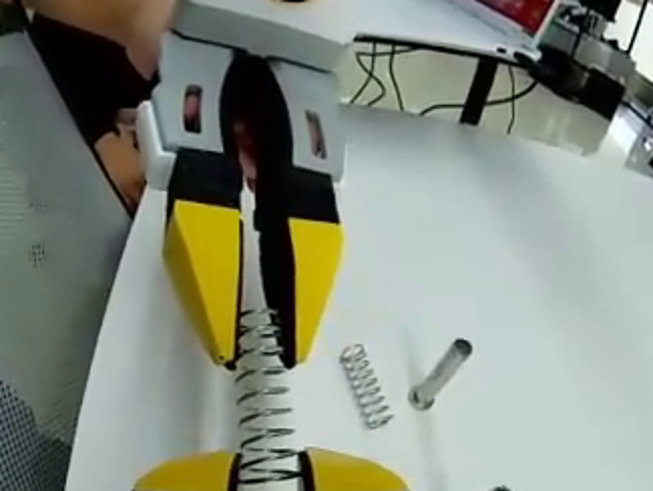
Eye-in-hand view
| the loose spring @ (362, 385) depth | 0.243 m |
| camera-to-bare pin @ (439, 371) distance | 0.223 m |
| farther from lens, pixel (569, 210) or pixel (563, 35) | pixel (563, 35) |
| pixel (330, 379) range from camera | 0.247 m |
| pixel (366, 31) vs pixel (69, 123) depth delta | 0.125 m |
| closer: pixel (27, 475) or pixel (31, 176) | pixel (27, 475) |
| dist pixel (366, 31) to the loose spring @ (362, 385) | 0.319 m |
